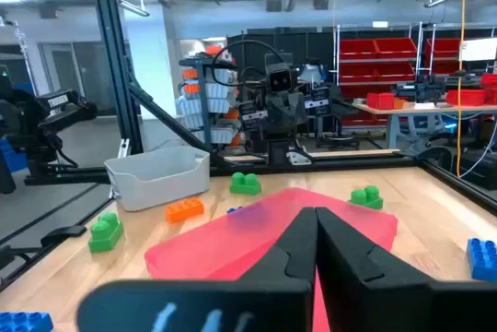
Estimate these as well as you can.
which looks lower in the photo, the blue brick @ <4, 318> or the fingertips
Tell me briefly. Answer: The blue brick @ <4, 318> is lower in the photo.
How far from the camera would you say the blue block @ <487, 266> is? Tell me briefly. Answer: 13.6 inches or so.
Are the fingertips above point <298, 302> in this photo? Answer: Yes.
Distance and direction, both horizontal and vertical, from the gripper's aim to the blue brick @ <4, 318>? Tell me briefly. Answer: Move the gripper 11.4 inches left and 7.3 inches down.
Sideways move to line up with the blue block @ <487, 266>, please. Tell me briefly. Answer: Just about 8.9 inches right.
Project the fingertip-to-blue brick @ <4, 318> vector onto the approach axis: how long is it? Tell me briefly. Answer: Roughly 5.0 inches ahead of the tips.
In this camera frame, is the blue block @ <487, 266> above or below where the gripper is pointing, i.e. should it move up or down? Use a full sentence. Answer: It has to go down to point at the blue block @ <487, 266>.
